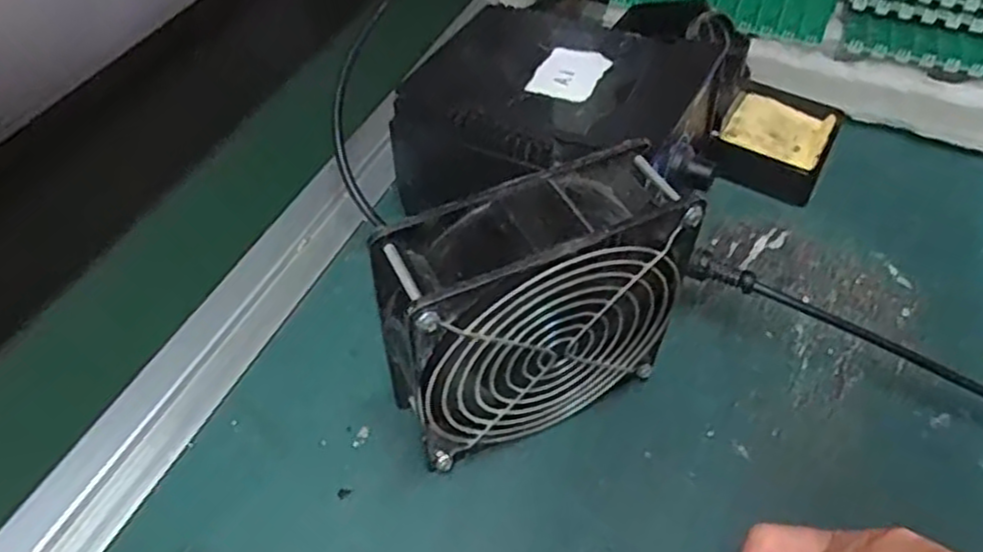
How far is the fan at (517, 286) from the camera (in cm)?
29.6
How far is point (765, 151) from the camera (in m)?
0.430
